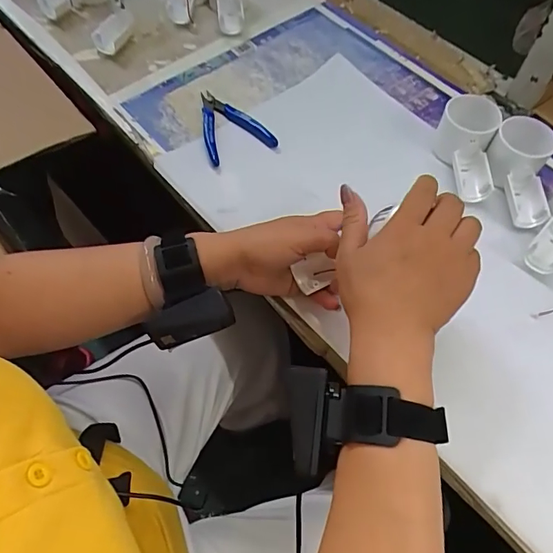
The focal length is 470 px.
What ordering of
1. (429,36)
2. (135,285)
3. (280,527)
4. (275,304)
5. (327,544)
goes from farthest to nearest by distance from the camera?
(429,36) → (280,527) → (275,304) → (135,285) → (327,544)

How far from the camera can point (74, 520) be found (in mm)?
246

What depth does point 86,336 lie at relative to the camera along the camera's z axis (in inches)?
15.92

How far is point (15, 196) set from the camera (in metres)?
1.246

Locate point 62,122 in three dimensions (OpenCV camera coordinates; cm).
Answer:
(-24.8, -17.9, 54.2)

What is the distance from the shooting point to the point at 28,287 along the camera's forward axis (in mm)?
382

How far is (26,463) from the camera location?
25.2cm

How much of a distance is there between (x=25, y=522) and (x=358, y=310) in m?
0.224

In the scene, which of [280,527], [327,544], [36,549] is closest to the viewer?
[36,549]

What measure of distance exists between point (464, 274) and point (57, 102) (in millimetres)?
495

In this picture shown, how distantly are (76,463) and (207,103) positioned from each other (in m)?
0.429

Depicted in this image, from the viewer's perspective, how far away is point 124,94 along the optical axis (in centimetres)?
56.9

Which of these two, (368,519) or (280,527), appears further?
(280,527)

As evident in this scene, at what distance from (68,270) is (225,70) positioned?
1.155 ft

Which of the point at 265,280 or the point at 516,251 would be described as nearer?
the point at 265,280

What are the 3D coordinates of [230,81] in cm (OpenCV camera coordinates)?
(-5.8, -24.7, 59.1)

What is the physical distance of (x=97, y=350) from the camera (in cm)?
54.8

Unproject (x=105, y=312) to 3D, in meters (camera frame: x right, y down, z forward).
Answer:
(-0.144, 0.030, 0.395)

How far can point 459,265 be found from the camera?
325 mm

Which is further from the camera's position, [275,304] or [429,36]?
[429,36]

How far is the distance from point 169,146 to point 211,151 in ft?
0.162

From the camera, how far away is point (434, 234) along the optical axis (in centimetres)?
32.8

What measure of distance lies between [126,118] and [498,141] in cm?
41.4
